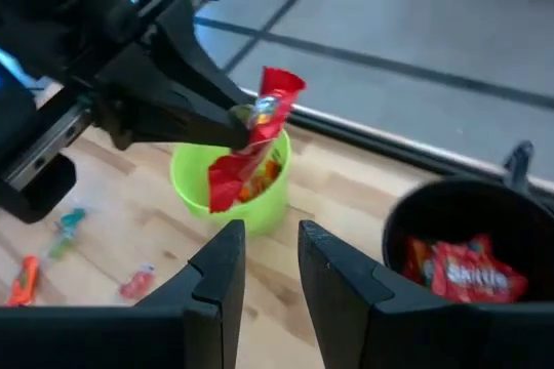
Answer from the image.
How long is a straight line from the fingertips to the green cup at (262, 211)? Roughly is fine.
27 centimetres.
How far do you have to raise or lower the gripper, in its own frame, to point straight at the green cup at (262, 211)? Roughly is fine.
11 centimetres down.
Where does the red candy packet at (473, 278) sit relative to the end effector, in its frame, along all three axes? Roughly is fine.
21 centimetres right, 14 centimetres down, 17 centimetres forward.
